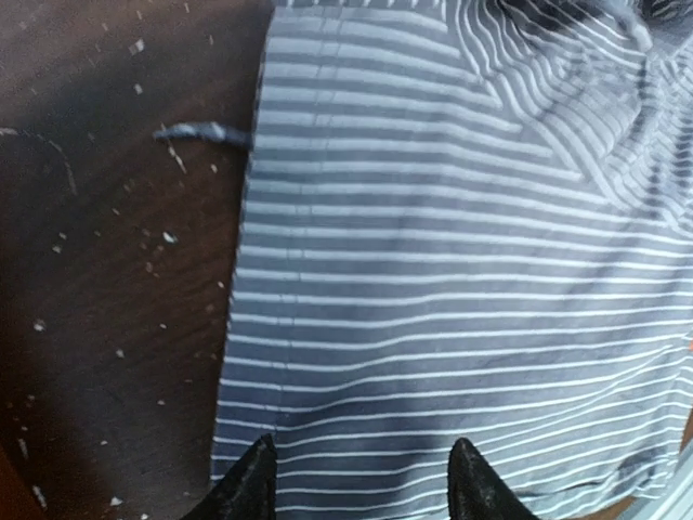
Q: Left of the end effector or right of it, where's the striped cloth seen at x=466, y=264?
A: The answer is right.
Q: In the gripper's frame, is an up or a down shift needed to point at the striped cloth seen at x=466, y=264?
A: The gripper should go up.
